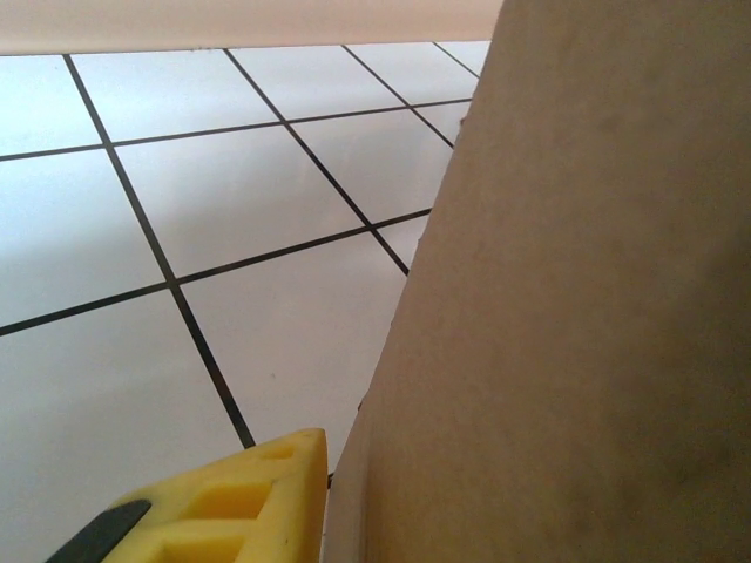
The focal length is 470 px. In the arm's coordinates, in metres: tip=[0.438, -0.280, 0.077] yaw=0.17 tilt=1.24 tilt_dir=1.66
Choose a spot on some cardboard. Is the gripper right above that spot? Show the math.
Cardboard: at (563, 329)
Going straight down, the gripper lands at: (380, 453)
Error right in the picture ≈ 0.007 m
Error up in the picture ≈ -0.009 m (as if seen from straight overhead; perspective puts the point's pixel above the landing spot)
Picture right, in the arm's axes = (cos(yaw), sin(yaw)) = (cos(0.17), sin(0.17)) = (0.986, 0.169)
Picture up, in the arm's axes = (-sin(yaw), cos(yaw)) = (-0.169, 0.986)
Move = error right · picture right + error up · picture up = 0.007 · (0.986, 0.169) + (-0.009) · (-0.169, 0.986) = (0.008, -0.008) m
New position = tip + move = (0.438, -0.280) + (0.008, -0.008) = (0.446, -0.288) m
Distance to move = √(0.008² + (-0.008)²) = 0.011 m
Lined up (within 0.02 m)? 0.011 < 0.02, so yes
